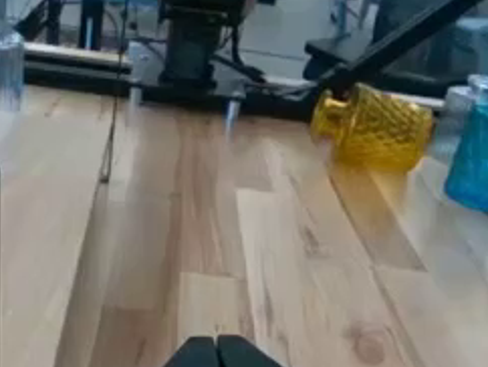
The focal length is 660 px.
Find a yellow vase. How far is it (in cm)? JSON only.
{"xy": [374, 126], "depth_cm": 61.1}
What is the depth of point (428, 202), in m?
0.571
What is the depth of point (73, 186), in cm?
40.4
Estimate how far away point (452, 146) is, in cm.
66.9
